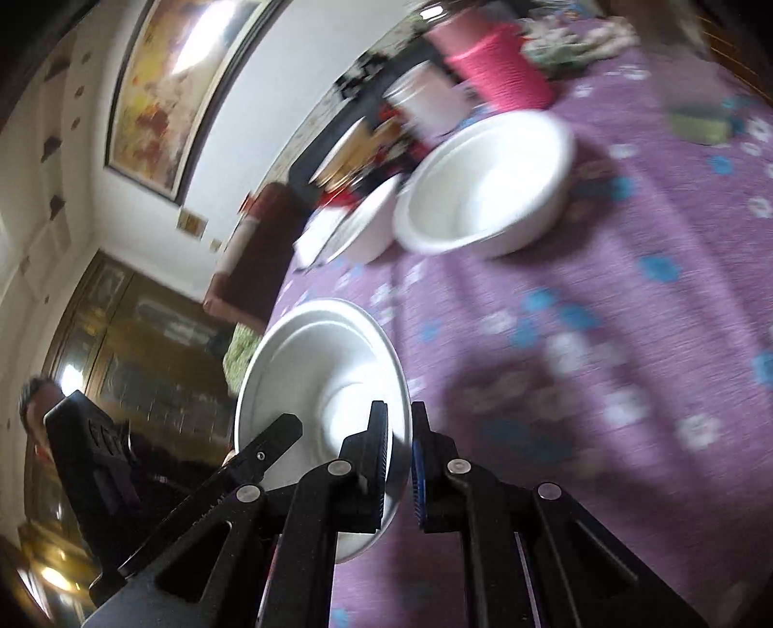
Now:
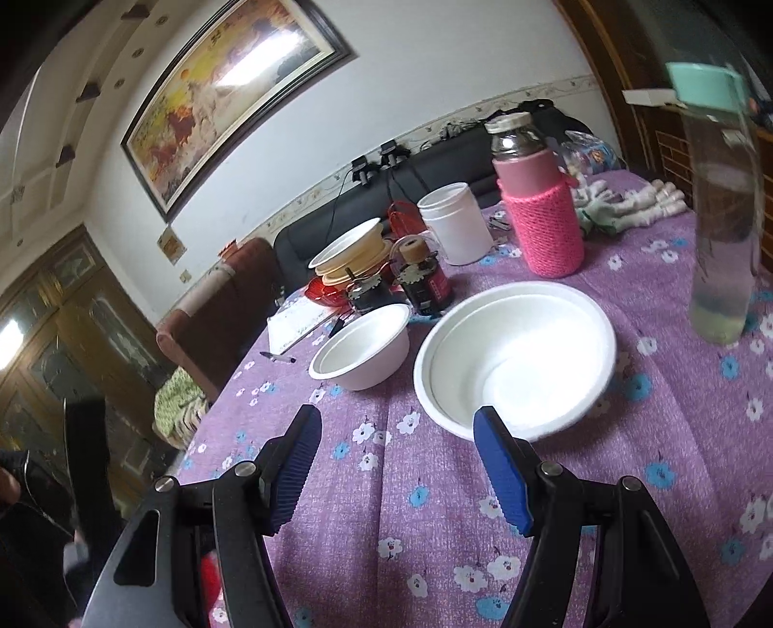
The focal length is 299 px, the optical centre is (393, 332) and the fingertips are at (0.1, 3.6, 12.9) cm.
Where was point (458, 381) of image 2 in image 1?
[447, 217]
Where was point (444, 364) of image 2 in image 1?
[430, 207]
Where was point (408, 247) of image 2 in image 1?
[380, 127]
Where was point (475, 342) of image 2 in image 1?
[454, 182]
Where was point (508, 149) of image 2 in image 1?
[437, 15]
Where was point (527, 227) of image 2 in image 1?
[480, 78]
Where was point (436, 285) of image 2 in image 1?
[420, 153]
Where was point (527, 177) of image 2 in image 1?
[461, 34]
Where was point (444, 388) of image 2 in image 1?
[433, 225]
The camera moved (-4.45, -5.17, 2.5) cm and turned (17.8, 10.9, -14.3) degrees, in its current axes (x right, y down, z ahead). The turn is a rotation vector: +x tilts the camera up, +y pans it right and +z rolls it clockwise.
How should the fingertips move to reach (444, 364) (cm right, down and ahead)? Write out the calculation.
Same point in image 1: (430, 207)
Lens distortion: small
Corrected for the turn = (430, 207) rotated by (-17.8, -10.9, 14.3) degrees = (389, 312)
Shift in x = 389 - 444 = -55 px
Pixels from centre = 389 - 393 = -4 px
Depth = (focal length × move right - pixels from centre × move ahead) / shift = (299 × (-4.45) - (-4) × 2.5) / (-55) = (-1330.55 - (-10)) / (-55) = -1320.55 / (-55) = 24.0 cm
Right of the camera = (x - centre x) × depth / focal length = (444 - 393) × 24.0 / 299 = 4.1 cm
Down from the camera = (y - centre y) × depth / focal length = (364 - 332) × 24.0 / 299 = 2.6 cm
From the fingertips = (right, down, depth) - fingertips = (4.1, 2.6, 24.0) - (0.1, 3.6, 12.9) = (4.0, -1.0, 11.1) cm
Between the fingers? no
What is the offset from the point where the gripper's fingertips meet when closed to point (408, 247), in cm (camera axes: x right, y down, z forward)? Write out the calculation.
Same point in image 1: (380, 127)
Lens distortion: too large to triangulate
Estimated depth ≈ 34.4 cm
Right of the camera ≈ 1.8 cm
Down from the camera ≈ -10.1 cm
From the fingertips = (right, down, depth) - fingertips = (1.8, -10.1, 34.4) - (0.1, 3.6, 12.9) = (1.7, -13.7, 21.5) cm
Between the fingers? no
